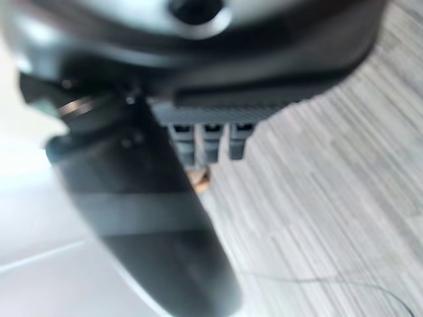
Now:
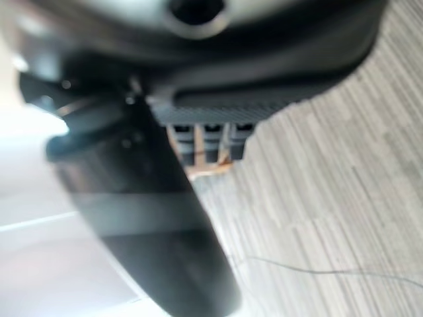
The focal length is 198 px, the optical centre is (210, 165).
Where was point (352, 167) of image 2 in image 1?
[310, 172]
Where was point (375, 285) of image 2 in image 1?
[350, 281]
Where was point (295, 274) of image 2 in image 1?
[281, 283]
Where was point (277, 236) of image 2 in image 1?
[259, 248]
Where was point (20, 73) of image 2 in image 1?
on the gripper
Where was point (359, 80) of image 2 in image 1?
hidden
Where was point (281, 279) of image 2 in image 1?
[270, 290]
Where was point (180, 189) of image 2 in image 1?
on the gripper
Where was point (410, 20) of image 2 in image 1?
hidden
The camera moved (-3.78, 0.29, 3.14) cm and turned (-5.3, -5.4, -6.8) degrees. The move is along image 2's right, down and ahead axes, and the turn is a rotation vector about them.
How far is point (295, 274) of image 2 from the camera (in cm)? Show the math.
In image 1: (281, 283)
Lens distortion: small
Without the rotation = (281, 283) rotated by (5.3, 5.4, 6.8) degrees = (285, 271)
Shift in x = 285 − 295 = -10 px
Pixels from centre = 285 − 210 = 75 px
Depth = (focal length × move right − pixels from centre × move ahead) ÷ shift = (198 × (-3.78) − 75 × 3.14) ÷ (-10) = (-748.44 − 235.5) ÷ (-10) = -983.94 ÷ (-10) = 98.4 cm
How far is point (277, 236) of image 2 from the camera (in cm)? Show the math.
In image 1: (259, 248)
Lens distortion: small
Without the rotation = (259, 248) rotated by (5.3, 5.4, 6.8) degrees = (268, 235)
Shift in x = 268 − 277 = -9 px, too small to triangulate
Depth by eye ≈ 106.3 cm
